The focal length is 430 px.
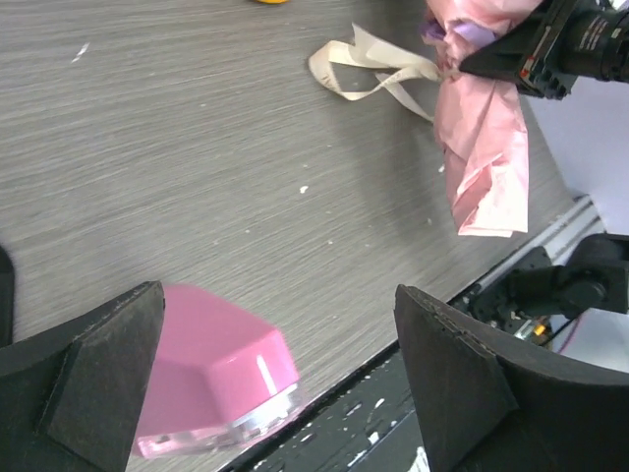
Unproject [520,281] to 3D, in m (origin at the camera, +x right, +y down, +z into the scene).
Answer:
(0.271, 0.060, 0.579)

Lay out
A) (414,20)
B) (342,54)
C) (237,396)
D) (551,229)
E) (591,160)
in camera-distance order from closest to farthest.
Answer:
(237,396) < (342,54) < (414,20) < (551,229) < (591,160)

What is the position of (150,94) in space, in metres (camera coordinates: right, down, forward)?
(-0.152, -0.131, 0.383)

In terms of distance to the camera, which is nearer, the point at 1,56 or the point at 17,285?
the point at 17,285

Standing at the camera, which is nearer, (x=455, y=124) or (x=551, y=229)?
(x=455, y=124)

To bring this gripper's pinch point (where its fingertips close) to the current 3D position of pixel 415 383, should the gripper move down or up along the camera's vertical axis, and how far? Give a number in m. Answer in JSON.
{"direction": "down", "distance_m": 0.025}

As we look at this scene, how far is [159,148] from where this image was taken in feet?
1.24

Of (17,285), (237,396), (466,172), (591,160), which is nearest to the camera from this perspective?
(237,396)

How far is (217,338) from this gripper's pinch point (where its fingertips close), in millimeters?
59

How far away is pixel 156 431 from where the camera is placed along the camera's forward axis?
0.22 metres

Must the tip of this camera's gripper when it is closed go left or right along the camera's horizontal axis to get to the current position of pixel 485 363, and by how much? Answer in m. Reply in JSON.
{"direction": "right", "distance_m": 0.047}

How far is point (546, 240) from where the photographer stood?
68.6 cm

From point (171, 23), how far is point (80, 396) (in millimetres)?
418

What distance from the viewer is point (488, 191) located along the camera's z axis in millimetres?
425

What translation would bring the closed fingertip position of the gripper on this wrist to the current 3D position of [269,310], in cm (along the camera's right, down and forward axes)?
(-2.9, 5.2, 25.3)

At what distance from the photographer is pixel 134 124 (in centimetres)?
36.9

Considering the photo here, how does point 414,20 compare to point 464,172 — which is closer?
point 464,172

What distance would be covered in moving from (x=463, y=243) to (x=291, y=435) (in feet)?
1.10

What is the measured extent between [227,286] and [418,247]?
253 mm

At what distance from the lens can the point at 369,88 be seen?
542 mm

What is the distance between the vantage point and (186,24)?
0.42 meters

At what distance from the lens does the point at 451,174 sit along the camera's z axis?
45.8 centimetres

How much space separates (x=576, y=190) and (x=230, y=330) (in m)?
0.80

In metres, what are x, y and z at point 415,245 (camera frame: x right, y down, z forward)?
(0.121, 0.011, 0.526)

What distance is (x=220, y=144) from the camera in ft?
1.35

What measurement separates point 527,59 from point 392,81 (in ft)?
0.56

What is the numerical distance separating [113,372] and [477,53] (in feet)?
1.62
